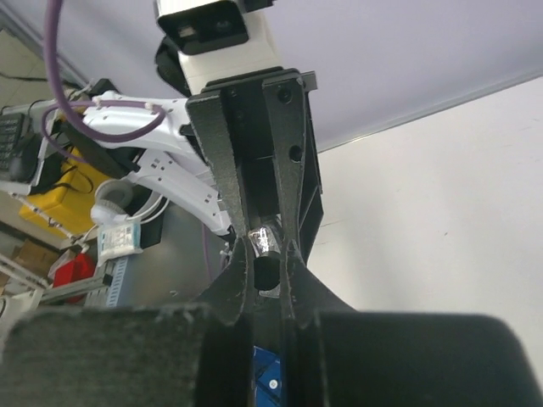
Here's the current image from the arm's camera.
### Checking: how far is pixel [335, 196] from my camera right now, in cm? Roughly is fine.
72 centimeters

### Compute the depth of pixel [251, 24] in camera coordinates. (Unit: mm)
183 millimeters

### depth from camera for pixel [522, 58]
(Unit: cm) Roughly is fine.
70 centimeters

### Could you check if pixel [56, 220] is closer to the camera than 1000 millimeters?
Nope

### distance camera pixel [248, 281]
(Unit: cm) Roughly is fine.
9 centimeters

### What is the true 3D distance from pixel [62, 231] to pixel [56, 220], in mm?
89 millimeters

